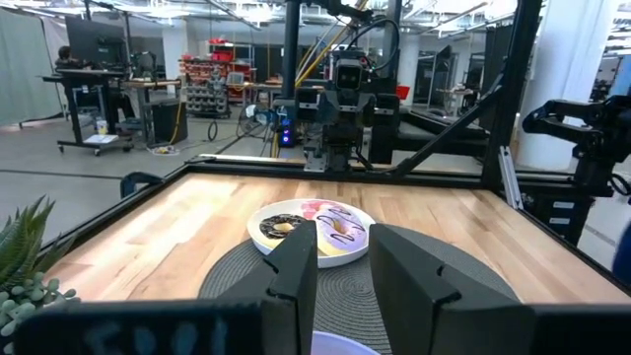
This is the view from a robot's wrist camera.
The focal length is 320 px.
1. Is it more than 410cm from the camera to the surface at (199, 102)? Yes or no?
yes
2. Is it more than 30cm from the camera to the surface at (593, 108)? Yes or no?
yes
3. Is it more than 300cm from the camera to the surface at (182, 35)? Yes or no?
yes
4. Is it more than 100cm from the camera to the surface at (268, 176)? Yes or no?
no
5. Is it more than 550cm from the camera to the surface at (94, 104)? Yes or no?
no
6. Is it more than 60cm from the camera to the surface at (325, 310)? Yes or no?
no
